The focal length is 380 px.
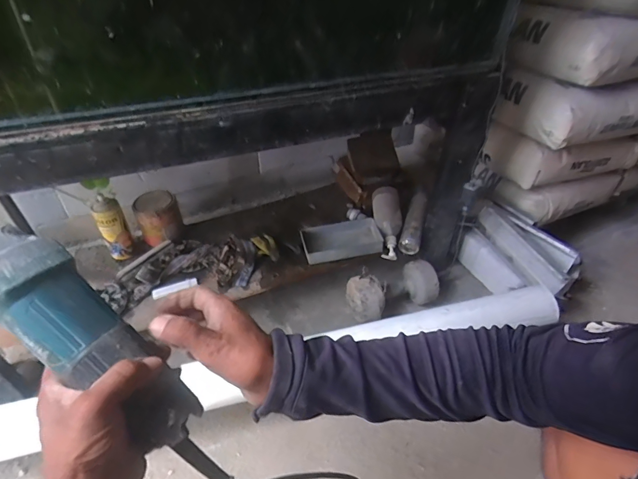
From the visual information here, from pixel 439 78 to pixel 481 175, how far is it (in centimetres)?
55.9

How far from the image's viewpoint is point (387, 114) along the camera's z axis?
716 millimetres

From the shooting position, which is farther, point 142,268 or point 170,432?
point 142,268

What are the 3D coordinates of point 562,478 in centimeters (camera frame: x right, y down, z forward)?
(25.4, 24.9, 39.6)

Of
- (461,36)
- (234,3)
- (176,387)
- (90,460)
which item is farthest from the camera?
(461,36)

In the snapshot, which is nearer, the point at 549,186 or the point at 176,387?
the point at 176,387

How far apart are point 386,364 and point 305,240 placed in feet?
2.335

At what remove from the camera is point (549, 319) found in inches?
29.76

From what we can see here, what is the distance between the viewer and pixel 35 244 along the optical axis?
31.9 centimetres

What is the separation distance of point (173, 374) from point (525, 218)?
959 millimetres

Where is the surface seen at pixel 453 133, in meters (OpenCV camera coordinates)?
(0.290, -0.228, 0.822)

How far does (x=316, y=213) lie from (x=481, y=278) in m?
0.508

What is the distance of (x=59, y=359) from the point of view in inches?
11.91

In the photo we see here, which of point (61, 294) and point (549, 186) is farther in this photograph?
point (549, 186)

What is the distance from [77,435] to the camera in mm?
260

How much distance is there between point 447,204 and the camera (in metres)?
0.910

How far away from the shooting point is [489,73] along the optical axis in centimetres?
74.1

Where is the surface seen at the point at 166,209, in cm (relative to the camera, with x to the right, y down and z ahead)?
(-39.6, -7.8, 100.4)

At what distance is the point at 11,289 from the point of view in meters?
0.294

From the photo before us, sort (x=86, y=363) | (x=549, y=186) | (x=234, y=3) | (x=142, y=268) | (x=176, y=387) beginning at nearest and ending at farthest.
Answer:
(x=86, y=363) < (x=176, y=387) < (x=234, y=3) < (x=142, y=268) < (x=549, y=186)

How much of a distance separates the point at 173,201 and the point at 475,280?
33.42 inches

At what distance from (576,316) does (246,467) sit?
87.1cm

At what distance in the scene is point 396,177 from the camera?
109.4 cm
